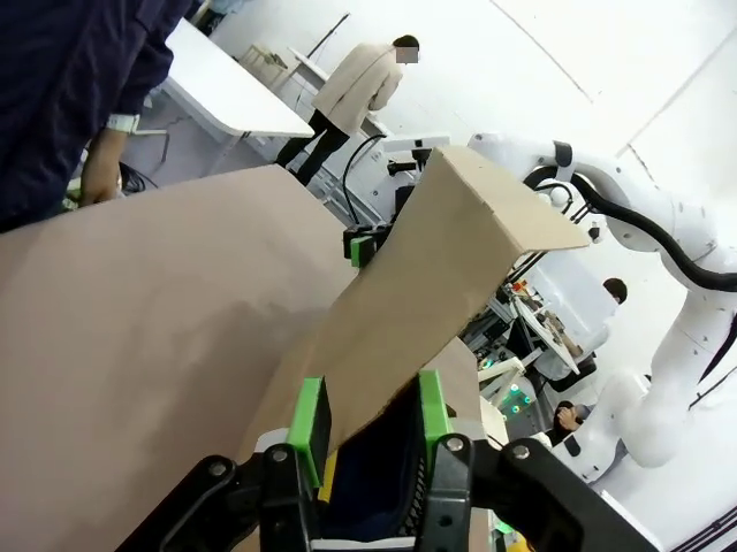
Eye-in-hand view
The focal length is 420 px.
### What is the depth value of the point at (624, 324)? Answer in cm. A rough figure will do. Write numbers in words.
three hundred sixty centimetres

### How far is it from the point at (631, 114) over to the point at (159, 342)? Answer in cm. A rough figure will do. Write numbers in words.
four hundred forty-two centimetres

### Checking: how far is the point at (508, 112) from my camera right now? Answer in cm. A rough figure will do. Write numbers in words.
three hundred sixty-two centimetres

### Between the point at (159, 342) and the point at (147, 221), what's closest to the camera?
the point at (159, 342)

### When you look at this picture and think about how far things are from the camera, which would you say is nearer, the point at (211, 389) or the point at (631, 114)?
the point at (211, 389)

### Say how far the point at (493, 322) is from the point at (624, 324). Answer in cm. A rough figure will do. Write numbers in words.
two hundred ten centimetres

